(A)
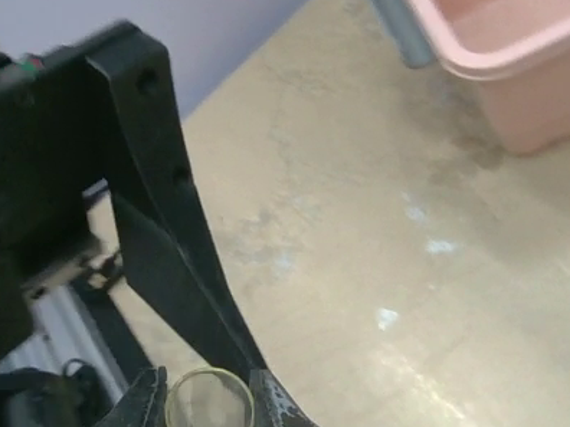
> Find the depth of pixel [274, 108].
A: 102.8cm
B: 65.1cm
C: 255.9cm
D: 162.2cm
B
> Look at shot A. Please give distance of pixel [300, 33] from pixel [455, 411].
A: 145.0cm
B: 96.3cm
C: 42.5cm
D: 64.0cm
C
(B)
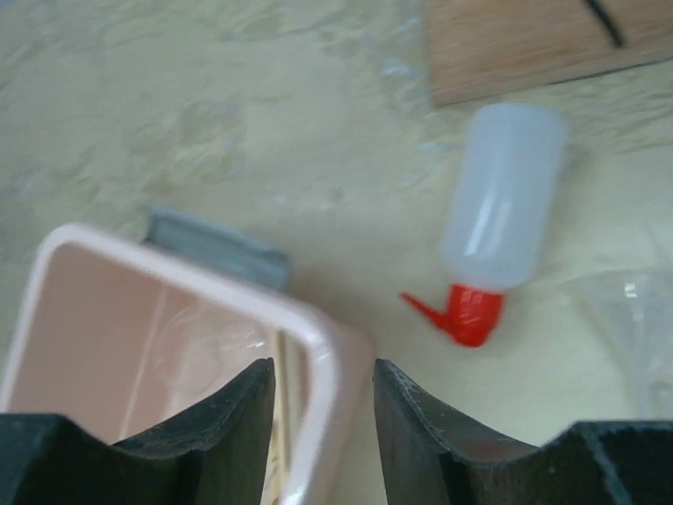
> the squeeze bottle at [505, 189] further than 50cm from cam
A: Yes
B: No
B
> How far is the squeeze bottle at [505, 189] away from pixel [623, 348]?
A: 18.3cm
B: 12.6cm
B
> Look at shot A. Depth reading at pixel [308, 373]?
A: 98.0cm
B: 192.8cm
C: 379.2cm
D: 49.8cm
D
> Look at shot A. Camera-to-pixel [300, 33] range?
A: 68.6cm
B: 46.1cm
A
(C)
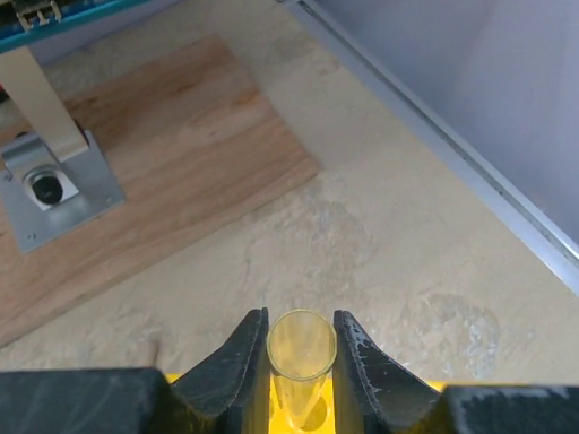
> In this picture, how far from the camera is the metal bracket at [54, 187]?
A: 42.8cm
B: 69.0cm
A
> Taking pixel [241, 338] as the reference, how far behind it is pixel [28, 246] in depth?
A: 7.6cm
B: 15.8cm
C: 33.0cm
C
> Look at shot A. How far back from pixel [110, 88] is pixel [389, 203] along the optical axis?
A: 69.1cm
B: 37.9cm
B
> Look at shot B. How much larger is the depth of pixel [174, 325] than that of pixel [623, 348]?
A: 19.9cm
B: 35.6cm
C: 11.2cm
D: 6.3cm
C
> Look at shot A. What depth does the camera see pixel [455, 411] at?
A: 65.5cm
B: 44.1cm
B
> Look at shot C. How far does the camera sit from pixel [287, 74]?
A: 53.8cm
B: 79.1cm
A
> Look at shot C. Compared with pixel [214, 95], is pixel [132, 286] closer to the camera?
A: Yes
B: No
A
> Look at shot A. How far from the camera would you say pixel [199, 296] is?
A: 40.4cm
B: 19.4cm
B
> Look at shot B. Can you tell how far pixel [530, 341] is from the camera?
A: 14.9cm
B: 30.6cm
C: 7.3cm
B
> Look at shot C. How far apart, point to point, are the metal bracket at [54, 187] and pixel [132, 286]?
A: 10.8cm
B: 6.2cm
A
